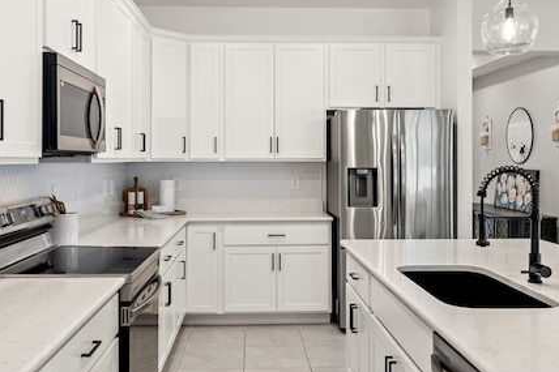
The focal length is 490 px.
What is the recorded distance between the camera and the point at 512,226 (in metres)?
5.50

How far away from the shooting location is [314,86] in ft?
14.1

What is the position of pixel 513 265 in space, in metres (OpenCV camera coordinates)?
(1.02, 0.35, 2.16)

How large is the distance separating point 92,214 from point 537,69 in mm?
5322

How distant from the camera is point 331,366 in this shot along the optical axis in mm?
3352

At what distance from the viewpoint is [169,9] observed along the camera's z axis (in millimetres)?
4502

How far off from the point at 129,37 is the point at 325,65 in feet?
5.69

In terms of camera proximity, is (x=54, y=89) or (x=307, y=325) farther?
(x=307, y=325)

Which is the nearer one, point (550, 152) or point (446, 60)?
point (446, 60)

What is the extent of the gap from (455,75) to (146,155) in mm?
2616

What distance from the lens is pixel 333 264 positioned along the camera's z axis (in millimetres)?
4180

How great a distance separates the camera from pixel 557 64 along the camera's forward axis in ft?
18.1

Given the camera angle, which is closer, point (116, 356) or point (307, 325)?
point (116, 356)

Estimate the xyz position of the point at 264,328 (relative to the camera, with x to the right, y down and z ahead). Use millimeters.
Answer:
(-128, 1191, 4134)

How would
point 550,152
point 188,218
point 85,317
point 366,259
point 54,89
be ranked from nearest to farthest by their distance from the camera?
point 85,317
point 54,89
point 366,259
point 188,218
point 550,152

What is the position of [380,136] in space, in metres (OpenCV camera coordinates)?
(0.82, -0.40, 3.93)

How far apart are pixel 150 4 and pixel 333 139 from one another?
2131 millimetres

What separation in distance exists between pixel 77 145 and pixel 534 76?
5685 mm

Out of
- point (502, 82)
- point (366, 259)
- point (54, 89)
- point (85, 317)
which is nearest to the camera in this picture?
point (85, 317)

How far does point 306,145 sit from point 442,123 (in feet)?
3.78

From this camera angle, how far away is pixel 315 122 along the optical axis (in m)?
4.31

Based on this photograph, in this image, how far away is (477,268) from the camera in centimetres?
212

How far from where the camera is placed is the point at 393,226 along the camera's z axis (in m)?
3.95
